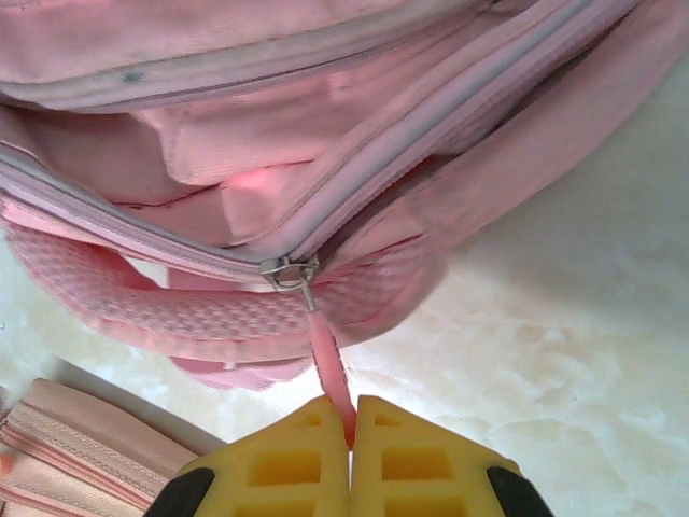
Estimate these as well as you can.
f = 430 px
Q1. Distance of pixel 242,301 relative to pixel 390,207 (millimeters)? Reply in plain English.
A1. distance from pixel 390,207 to pixel 242,301 is roughly 47 millimeters

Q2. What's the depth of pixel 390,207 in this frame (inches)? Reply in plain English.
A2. From the viewpoint of this photo, pixel 390,207 is 4.3 inches away.

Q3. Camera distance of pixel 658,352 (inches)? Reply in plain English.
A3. The camera sees pixel 658,352 at a depth of 5.4 inches.

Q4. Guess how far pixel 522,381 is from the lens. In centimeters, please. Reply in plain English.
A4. Measured from the camera, pixel 522,381 is 14.9 centimeters away.

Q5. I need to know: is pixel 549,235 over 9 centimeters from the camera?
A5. yes

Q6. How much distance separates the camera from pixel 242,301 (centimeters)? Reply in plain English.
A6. From the lens, pixel 242,301 is about 11.6 centimeters away.

